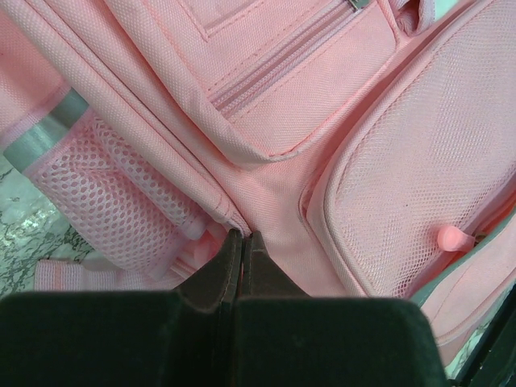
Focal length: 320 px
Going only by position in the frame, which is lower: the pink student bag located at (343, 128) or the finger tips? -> The finger tips
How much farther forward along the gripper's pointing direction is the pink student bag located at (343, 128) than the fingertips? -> 3.6 cm
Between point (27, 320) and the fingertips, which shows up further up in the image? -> The fingertips
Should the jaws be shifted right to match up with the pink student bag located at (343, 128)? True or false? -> True
